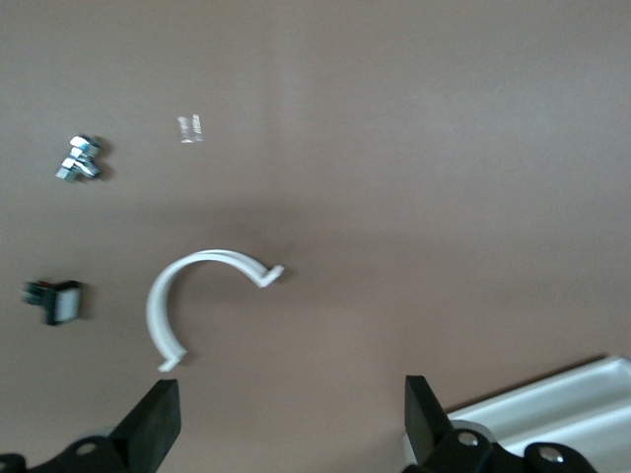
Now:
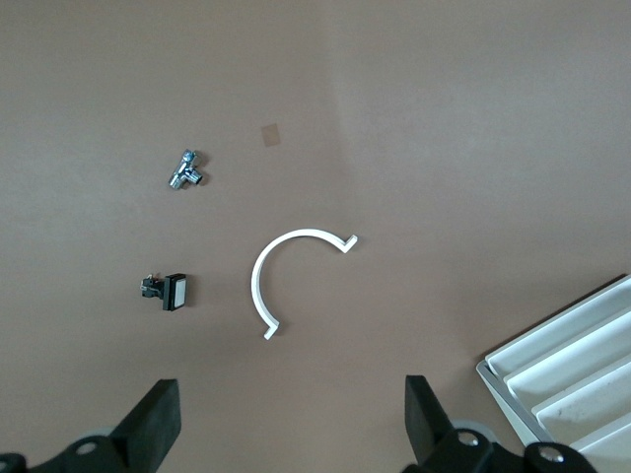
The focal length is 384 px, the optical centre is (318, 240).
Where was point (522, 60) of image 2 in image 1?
[522, 71]
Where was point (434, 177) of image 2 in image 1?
[387, 208]
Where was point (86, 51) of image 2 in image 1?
out of view
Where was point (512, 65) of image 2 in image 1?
[508, 76]
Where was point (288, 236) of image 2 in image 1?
[198, 257]
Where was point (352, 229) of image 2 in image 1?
[279, 256]
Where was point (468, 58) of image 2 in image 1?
[453, 59]
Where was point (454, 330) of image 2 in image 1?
[387, 389]
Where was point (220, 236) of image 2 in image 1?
[120, 243]
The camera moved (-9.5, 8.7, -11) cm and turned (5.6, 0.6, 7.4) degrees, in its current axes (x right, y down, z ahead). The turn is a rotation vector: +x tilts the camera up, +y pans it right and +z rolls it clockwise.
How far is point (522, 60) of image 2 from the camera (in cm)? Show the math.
Same point in image 1: (522, 71)
Lens distortion: small
With the camera's turn undone = (522, 71) rotated by (-5.6, -0.6, -7.4) degrees = (489, 92)
Parallax in x = 489 - 522 = -33 px
Pixels from centre = 489 - 318 = 171 px
Depth = (focal length * move right - pixels from centre * move ahead) / parallax = (384 * (-9.5) - 171 * (-11)) / (-33) = (-3648 - (-1881)) / (-33) = -1767 / (-33) = 53.5 cm
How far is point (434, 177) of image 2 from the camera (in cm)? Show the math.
Same point in image 1: (387, 208)
Lens distortion: small
With the camera's turn undone = (387, 208) rotated by (-5.6, -0.6, -7.4) degrees = (380, 237)
Parallax in y = 237 - 177 = 60 px
Pixels from centre = 237 - 240 = -3 px
Depth = (focal length * move down - pixels from centre * move ahead) / parallax = (384 * 8.7 - (-3) * (-11)) / 60 = (3340.8 - 33) / 60 = 3307.8 / 60 = 55.1 cm
